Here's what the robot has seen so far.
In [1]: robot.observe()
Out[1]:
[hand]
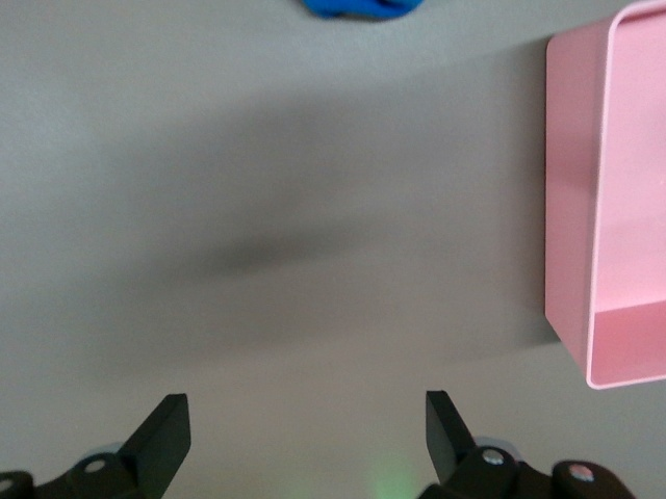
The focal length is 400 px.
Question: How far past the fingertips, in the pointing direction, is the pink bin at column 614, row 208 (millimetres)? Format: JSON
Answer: {"estimate_mm": 253}

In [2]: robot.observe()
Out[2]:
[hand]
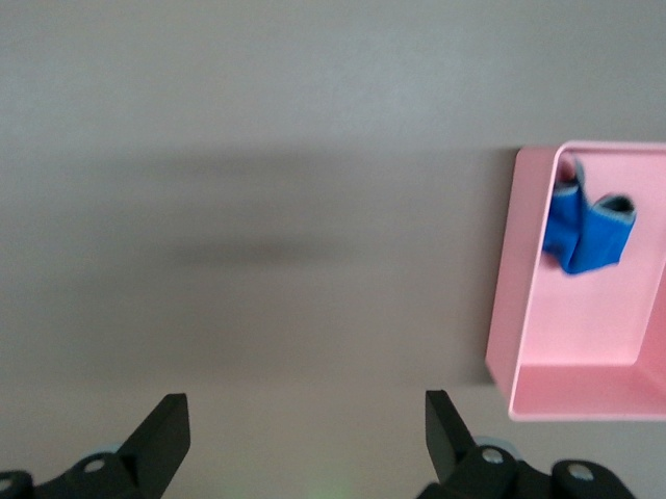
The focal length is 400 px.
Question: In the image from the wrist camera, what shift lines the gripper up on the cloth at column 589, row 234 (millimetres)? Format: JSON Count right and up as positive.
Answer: {"right_mm": 298, "up_mm": 45}

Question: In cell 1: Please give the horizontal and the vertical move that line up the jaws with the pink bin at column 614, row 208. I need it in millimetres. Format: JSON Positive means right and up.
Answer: {"right_mm": 300, "up_mm": 75}

